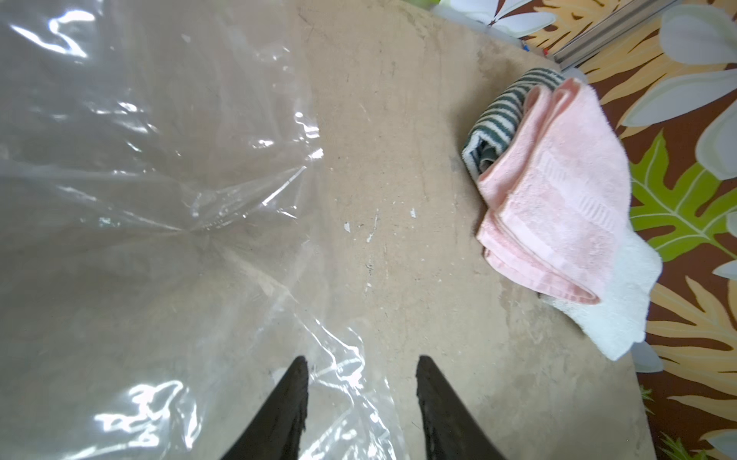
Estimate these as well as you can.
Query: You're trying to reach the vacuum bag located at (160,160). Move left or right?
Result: left
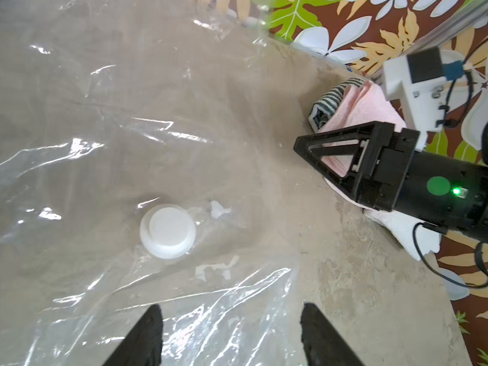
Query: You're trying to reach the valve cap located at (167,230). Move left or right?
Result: left
